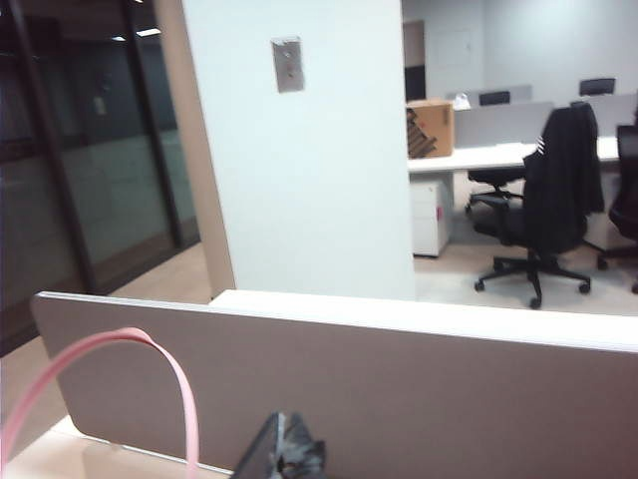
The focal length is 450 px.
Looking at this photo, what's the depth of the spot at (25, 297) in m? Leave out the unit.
3.1
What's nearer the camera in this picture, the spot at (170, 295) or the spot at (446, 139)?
spot at (170, 295)
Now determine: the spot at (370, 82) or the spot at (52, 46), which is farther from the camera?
spot at (52, 46)
